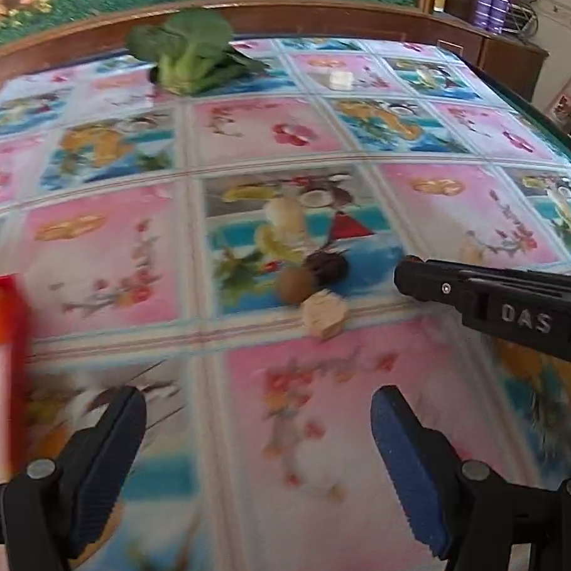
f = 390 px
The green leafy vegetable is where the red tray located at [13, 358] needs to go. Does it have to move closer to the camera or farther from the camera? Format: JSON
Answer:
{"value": "farther"}
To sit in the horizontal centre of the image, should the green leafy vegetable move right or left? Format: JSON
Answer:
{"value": "right"}
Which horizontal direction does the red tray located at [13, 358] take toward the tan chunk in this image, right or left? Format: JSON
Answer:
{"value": "right"}
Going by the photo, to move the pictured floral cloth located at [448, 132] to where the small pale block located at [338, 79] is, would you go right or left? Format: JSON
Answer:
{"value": "left"}
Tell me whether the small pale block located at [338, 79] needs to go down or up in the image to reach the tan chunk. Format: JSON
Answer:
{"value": "down"}
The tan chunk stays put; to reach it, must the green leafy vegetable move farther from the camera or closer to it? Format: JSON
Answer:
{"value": "closer"}
